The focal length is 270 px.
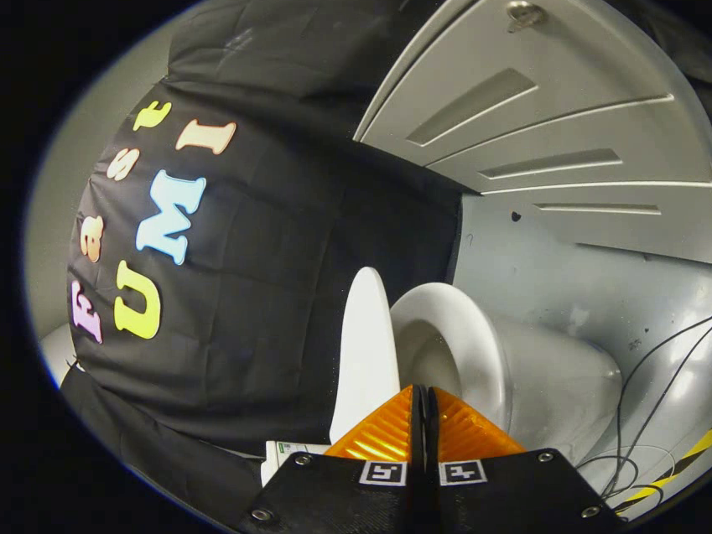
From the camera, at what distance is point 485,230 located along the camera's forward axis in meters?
0.923

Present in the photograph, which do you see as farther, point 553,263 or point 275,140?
point 275,140

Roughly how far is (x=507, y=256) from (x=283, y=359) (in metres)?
0.943

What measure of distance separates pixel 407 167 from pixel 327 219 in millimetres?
481

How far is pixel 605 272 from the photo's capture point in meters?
0.420

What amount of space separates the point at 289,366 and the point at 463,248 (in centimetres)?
90.5

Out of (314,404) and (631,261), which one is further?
(314,404)

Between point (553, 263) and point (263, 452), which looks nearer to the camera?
point (553, 263)

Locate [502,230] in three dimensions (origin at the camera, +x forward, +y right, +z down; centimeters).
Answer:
(82.7, 48.9, -14.6)

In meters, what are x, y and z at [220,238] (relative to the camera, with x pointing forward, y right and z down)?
(0.997, -0.544, -0.127)

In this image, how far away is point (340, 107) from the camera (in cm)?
92.4

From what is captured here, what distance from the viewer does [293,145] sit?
42.23 inches

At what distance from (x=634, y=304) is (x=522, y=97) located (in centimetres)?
52.3

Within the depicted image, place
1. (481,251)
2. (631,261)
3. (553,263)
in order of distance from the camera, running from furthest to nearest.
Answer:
(481,251)
(553,263)
(631,261)

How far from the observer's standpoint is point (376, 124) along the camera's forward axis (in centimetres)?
30.3

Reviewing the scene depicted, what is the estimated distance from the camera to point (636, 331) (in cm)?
31.0

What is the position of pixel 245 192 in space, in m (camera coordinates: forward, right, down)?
(1.025, -0.466, -0.339)

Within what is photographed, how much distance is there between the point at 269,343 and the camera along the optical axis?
1015mm

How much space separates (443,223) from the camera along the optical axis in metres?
1.244

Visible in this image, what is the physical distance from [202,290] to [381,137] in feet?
3.113

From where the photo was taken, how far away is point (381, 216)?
3.802 ft

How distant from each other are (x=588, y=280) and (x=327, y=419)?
3.793ft

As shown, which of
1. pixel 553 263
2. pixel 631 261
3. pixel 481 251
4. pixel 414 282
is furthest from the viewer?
pixel 414 282
